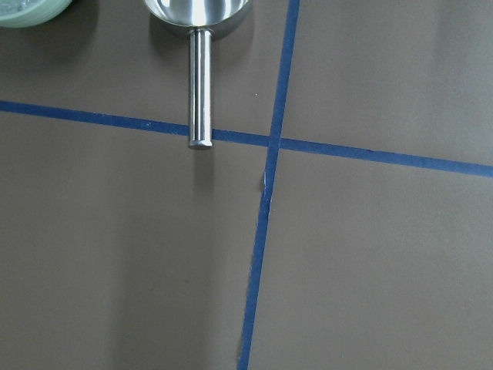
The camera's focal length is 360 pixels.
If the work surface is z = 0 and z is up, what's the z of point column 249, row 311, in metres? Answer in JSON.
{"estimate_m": 0.000}

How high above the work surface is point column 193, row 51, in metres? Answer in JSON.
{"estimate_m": 0.048}

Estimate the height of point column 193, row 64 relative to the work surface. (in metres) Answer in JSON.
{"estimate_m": 0.049}

